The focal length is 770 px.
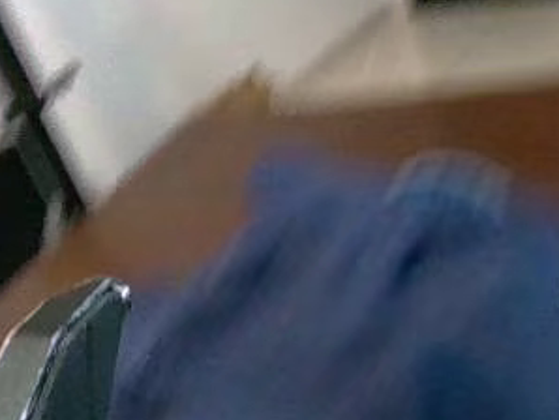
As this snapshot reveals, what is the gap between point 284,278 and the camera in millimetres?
301

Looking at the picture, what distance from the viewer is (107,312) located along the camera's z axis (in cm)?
10.5

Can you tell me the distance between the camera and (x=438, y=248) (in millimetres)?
274

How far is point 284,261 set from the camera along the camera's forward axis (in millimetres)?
314

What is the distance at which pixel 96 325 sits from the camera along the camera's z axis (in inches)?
3.96

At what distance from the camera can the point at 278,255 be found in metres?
0.322

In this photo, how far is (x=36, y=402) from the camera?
82 mm

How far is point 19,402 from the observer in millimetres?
81
